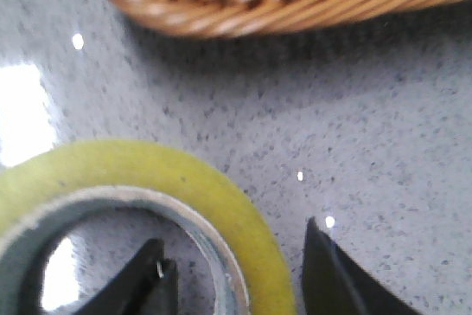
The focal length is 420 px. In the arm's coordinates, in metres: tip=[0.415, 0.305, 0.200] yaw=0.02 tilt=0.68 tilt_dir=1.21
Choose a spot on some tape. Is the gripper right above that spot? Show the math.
Tape: at (158, 176)
Spot straight below the gripper: (223, 268)
Offset right in the picture ≈ -0.021 m
Offset up in the picture ≈ 0.027 m
Picture right, in the arm's axes = (cos(yaw), sin(yaw)) = (cos(0.02), sin(0.02)) = (1.000, 0.020)
Picture up, in the arm's axes = (-sin(yaw), cos(yaw)) = (-0.020, 1.000)
Move = offset right × picture right + offset up × picture up = -0.021 × (1.000, 0.020) + 0.027 × (-0.020, 1.000) = (-0.022, 0.027) m
New position = tip + move = (0.415, 0.305) + (-0.022, 0.027) = (0.393, 0.332) m
Distance to move = √((-0.022)² + 0.027²) = 0.035 m
Lined up (within 0.02 m)? 0.035 ≥ 0.02, so no
